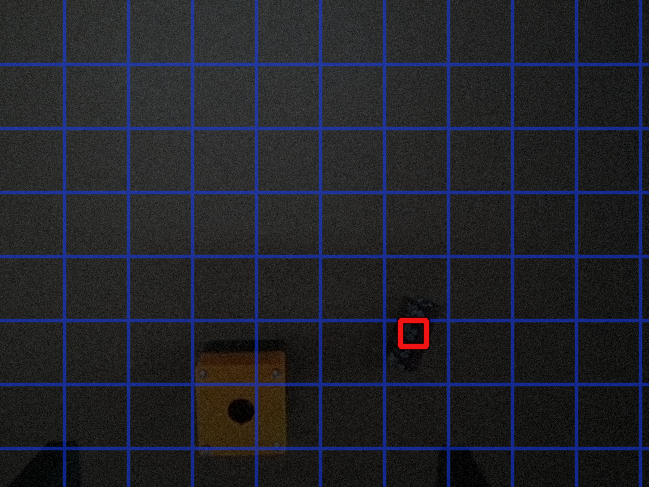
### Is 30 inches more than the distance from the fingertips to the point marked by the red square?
Yes.

